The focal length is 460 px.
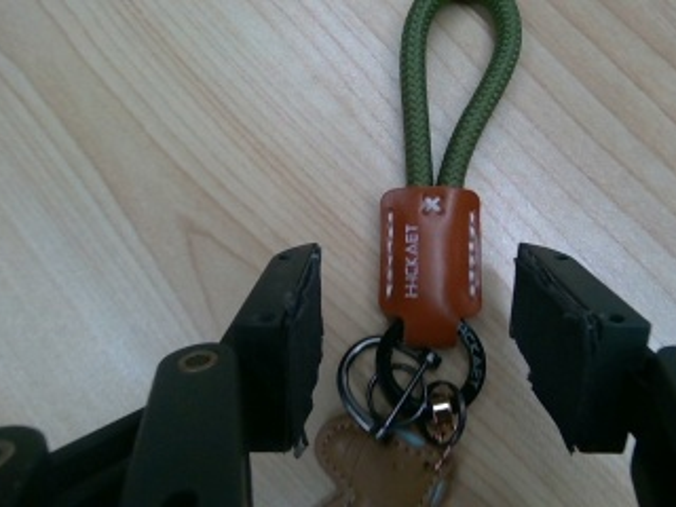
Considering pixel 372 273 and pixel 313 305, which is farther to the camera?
pixel 372 273

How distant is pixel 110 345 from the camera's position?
13.3 cm

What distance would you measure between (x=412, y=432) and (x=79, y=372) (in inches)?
3.69

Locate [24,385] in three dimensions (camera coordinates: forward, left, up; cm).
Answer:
(13.6, 8.8, -3.7)

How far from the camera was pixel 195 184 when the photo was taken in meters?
0.136

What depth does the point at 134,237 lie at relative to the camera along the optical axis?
0.448ft

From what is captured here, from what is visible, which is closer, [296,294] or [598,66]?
[296,294]

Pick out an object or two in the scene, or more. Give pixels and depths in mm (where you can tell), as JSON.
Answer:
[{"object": "metal rings", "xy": [408, 374]}, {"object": "keychain", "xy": [429, 271], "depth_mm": 110}, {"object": "tan leather charm", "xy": [377, 465], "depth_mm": 113}]

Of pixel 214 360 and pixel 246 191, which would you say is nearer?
pixel 214 360

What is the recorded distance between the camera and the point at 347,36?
0.441ft

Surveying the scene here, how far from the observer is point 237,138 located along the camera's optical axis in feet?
0.445

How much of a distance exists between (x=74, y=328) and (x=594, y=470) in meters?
0.145

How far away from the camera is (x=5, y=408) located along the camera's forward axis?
0.446 ft

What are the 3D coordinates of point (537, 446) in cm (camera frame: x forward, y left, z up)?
(11.2, -5.1, -4.9)

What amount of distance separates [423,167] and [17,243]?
4.71 inches

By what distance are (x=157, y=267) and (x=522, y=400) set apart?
4.18 inches

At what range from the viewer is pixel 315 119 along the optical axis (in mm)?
133

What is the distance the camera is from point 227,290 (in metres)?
0.130
